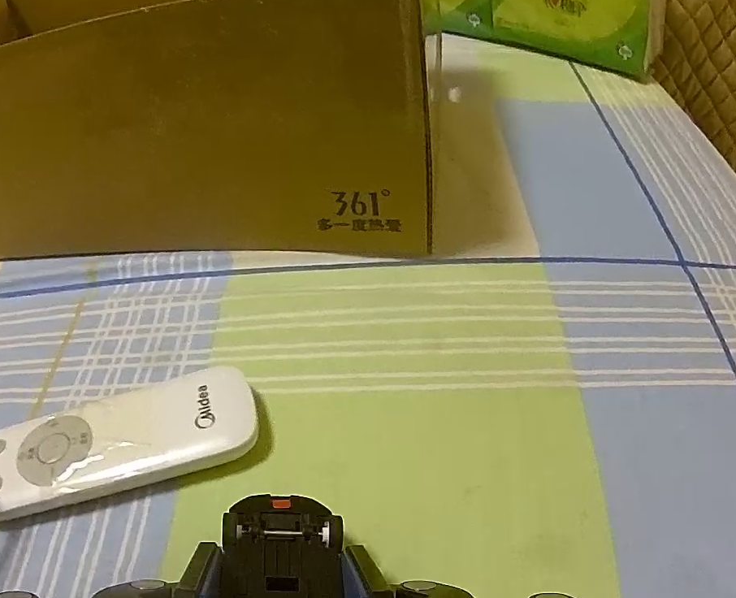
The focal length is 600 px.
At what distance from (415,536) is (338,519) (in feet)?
0.158

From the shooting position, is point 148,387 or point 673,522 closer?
point 673,522

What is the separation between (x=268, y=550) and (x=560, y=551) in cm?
9.5

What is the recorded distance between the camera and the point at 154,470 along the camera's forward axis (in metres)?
0.187

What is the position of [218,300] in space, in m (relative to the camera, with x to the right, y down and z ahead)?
(-0.066, 0.000, 0.266)

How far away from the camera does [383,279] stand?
269 millimetres

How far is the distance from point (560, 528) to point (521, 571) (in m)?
0.020

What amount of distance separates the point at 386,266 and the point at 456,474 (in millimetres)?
111

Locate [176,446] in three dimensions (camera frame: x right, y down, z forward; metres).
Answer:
(-0.064, 0.048, 0.191)

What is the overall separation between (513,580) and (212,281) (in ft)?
0.610

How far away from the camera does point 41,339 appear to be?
25.9 centimetres

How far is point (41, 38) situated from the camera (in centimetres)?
20.8

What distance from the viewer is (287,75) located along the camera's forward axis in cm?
21.9

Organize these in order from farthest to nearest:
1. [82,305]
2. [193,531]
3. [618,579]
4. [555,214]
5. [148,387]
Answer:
[555,214] → [82,305] → [148,387] → [193,531] → [618,579]

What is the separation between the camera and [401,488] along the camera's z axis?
0.191 metres

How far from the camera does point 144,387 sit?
212mm

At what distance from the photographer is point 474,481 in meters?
0.191

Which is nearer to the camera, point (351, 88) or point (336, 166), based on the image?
point (351, 88)

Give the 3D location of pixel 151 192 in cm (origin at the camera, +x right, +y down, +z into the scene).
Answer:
(-9.8, -5.2, 26.7)

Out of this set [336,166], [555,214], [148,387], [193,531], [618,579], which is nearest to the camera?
[618,579]

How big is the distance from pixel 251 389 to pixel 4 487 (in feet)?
0.329

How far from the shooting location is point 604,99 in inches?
15.71
